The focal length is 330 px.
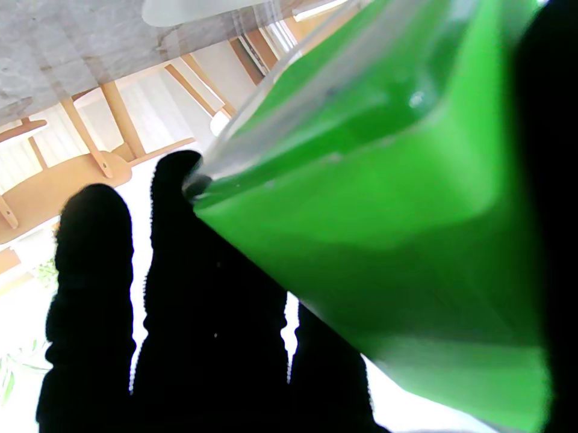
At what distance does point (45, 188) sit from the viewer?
1.168 ft

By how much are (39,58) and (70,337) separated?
0.285m

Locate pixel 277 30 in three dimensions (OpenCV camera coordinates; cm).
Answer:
(-1.9, -29.7, 52.5)

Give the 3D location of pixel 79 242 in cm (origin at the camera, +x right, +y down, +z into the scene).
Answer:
(-6.1, 0.7, 8.9)

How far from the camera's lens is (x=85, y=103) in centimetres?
38.9

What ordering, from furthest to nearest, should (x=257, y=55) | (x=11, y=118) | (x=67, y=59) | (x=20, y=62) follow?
(x=257, y=55) > (x=11, y=118) > (x=67, y=59) > (x=20, y=62)

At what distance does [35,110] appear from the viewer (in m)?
0.357

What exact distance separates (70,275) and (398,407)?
550 mm

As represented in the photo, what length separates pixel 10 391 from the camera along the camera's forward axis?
0.315 metres

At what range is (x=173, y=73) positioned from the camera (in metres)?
0.442

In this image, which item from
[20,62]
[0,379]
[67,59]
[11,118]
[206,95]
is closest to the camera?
[20,62]

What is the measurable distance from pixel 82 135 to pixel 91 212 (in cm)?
36.5

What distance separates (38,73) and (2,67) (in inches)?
1.78

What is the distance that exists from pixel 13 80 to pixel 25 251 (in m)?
0.183

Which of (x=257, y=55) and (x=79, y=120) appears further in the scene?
(x=257, y=55)

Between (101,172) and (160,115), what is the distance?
0.108 m

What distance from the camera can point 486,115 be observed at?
0.045 metres

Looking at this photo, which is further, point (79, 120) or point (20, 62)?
point (79, 120)

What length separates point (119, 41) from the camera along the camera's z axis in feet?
1.010

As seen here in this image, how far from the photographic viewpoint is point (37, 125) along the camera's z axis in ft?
1.190

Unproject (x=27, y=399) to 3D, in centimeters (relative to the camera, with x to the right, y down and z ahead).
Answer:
(-28.1, 19.8, 32.0)

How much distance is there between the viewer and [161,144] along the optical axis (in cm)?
41.7

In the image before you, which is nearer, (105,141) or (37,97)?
(37,97)
